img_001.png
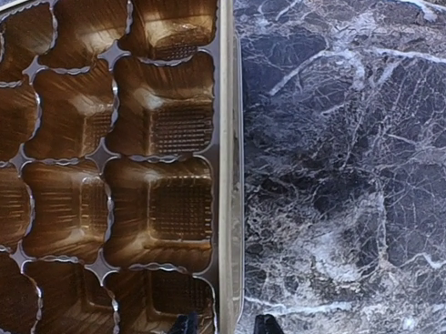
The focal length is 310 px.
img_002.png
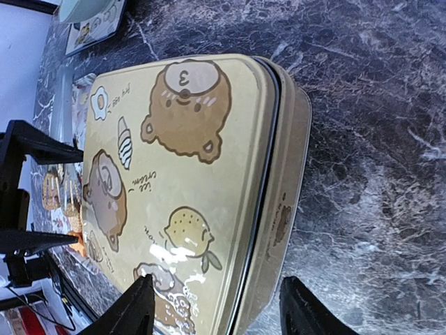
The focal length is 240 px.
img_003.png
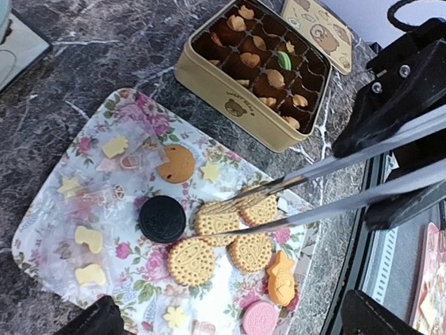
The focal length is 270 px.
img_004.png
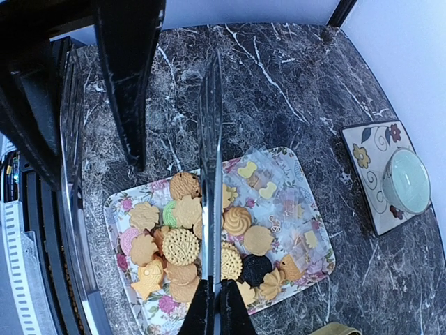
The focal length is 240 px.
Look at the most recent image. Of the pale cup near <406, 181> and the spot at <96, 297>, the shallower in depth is the spot at <96, 297>.
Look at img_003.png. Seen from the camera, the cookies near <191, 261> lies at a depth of 0.25 m.
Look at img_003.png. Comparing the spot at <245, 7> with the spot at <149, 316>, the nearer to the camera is the spot at <149, 316>.
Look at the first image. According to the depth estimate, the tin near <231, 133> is 0.11 m from the camera.
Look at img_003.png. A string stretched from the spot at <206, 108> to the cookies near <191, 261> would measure 0.18 m.
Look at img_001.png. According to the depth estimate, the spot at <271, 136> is 0.16 m from the camera.
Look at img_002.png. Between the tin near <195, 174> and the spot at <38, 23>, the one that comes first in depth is the tin near <195, 174>.
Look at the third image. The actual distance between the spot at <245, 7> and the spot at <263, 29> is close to 0.05 m.
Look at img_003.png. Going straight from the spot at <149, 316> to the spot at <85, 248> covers 0.09 m.
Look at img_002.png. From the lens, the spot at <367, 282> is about 0.13 m away.
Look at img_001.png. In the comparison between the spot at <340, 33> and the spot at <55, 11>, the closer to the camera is the spot at <55, 11>.
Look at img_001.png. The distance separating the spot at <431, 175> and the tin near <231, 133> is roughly 0.12 m.
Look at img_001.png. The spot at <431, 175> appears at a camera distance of 0.14 m.
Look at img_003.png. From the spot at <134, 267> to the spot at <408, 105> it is 0.24 m.
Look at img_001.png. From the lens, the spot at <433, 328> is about 0.13 m away.
